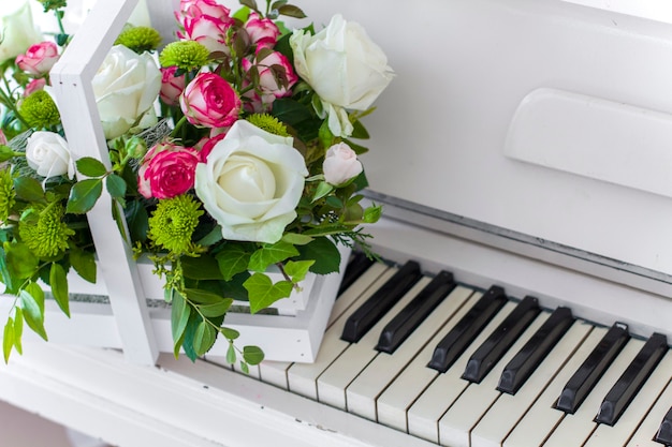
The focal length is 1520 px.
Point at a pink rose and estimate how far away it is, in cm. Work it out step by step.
Location: (269, 79)
Opposite edges: (258, 112), (280, 53)
Span in the image = √((280 − 258)² + (112 − 53)²) = 63 px
Real span ≈ 4.5 cm
Distance = focal length × real span / span in the image = 1520 × 4.5 / 63 = 108.6 cm
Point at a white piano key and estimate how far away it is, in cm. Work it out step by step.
Location: (447, 387)
Opposite edges: (413, 434), (508, 302)
Span in the image = √((508 − 413)² + (434 − 302)²) = 163 px
Real span ≈ 11.5 cm
Distance = focal length × real span / span in the image = 1520 × 11.5 / 163 = 107.2 cm
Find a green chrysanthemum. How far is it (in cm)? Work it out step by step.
Location: (175, 223)
Opposite edges: (165, 249), (186, 195)
Span in the image = √((186 − 165)² + (249 − 195)²) = 58 px
Real span ≈ 3.9 cm
Distance = focal length × real span / span in the image = 1520 × 3.9 / 58 = 102.2 cm
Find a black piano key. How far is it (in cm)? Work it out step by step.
Location: (632, 380)
Opposite edges: (600, 422), (663, 336)
Span in the image = √((663 − 600)² + (422 − 336)²) = 107 px
Real span ≈ 7.6 cm
Distance = focal length × real span / span in the image = 1520 × 7.6 / 107 = 108.0 cm
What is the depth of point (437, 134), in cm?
118.7
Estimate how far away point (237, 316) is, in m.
1.11
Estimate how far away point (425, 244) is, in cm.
122.1
